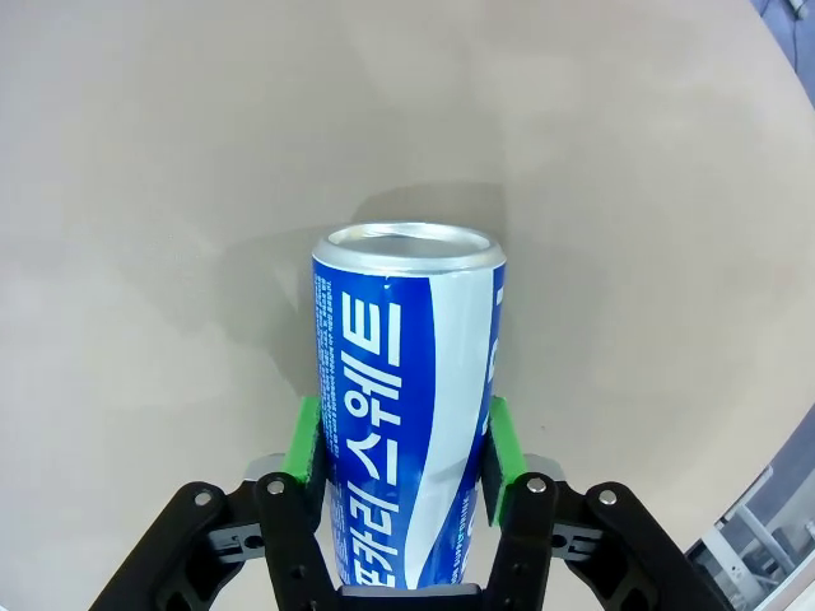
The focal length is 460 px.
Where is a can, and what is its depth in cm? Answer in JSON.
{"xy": [404, 383], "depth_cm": 10.5}
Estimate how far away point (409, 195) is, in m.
0.143
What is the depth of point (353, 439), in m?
0.114
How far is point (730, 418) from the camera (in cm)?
20.5
